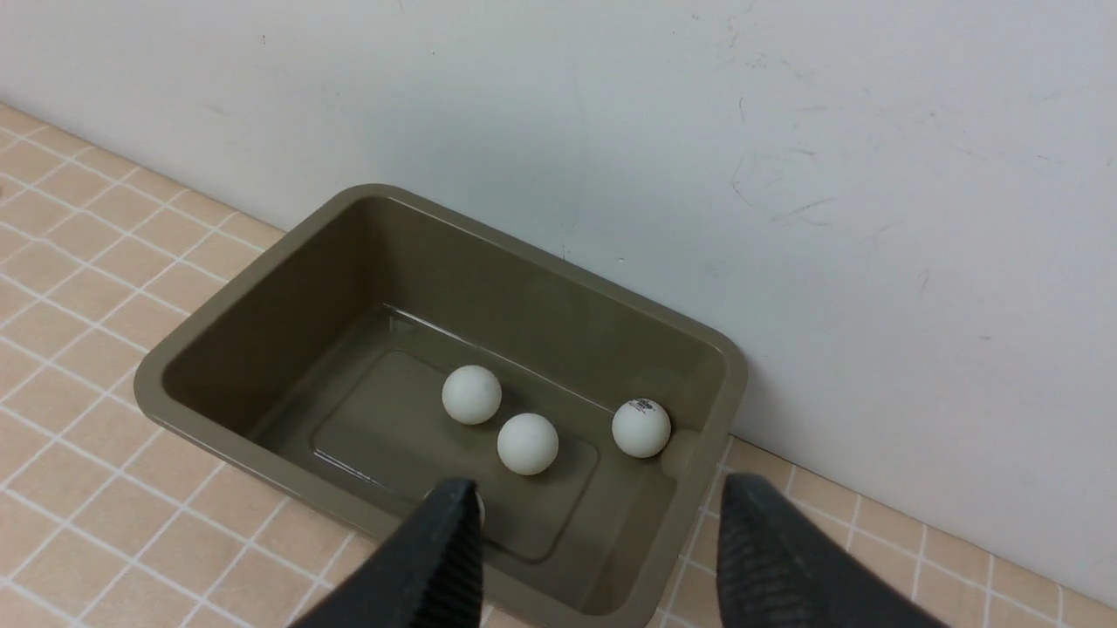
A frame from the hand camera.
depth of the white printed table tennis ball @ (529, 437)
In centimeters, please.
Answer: 50.3 cm
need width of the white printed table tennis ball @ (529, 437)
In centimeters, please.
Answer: 3.9 cm
